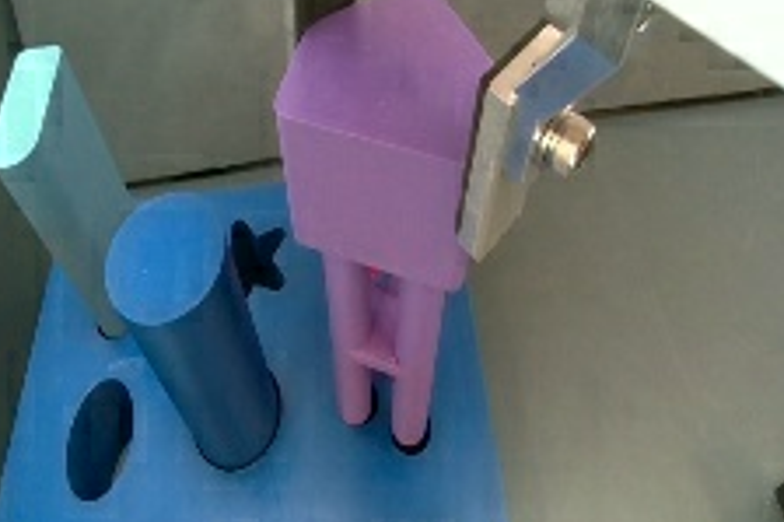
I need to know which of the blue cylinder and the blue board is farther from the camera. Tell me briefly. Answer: Farther: the blue board
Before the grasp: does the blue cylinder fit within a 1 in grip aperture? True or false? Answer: False.
